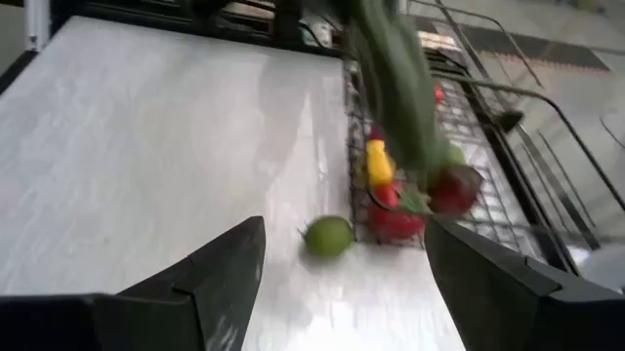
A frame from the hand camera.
[request] How far must the end effector move forward until its tips are level with the vegetable at pixel column 396, row 88? In centimetres, please. Round it. Write numbers in words.
[reply] Eight centimetres.
[request] Please report the left/right offset of the vegetable at pixel column 396, row 88 from the gripper. In centimetres, please. Round it. Write numbers in words.
[reply] Three centimetres to the right.
